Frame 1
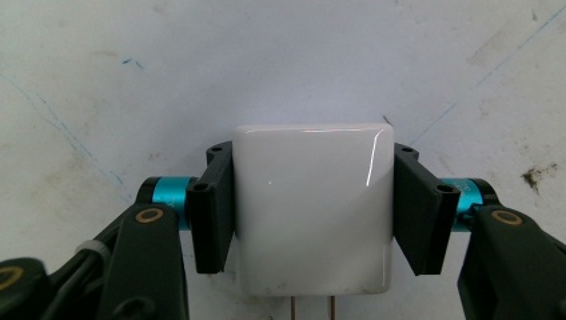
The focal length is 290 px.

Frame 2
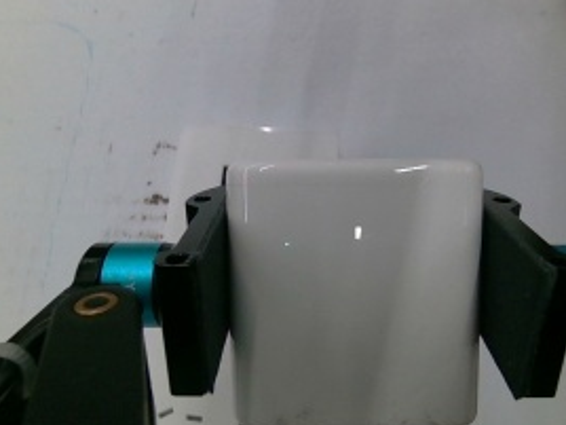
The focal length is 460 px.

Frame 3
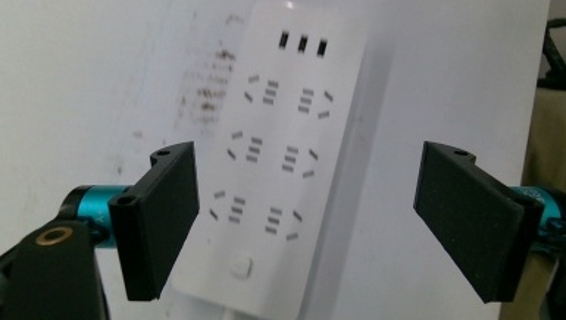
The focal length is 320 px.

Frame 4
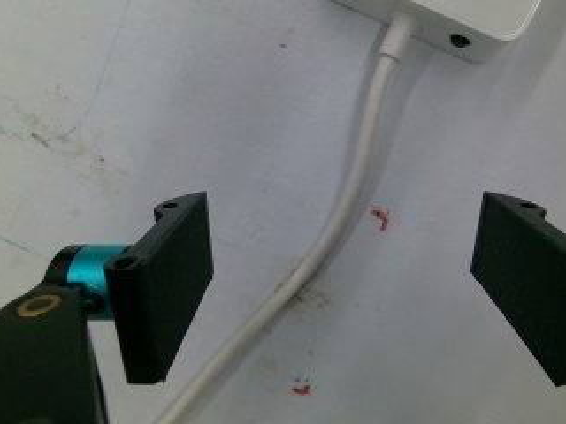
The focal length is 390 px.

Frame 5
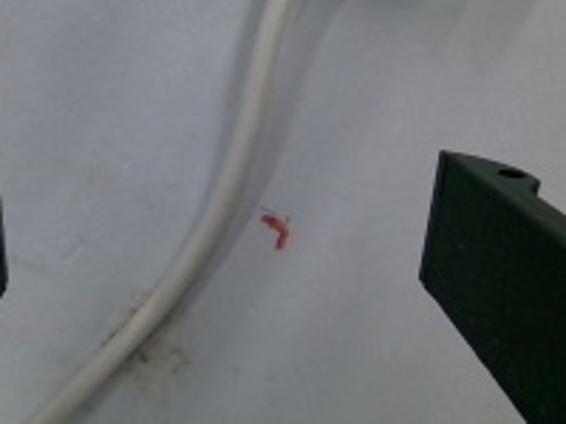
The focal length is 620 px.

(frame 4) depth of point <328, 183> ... 18 cm.
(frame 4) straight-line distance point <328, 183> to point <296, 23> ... 7 cm.
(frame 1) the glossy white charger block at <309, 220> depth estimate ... 7 cm.
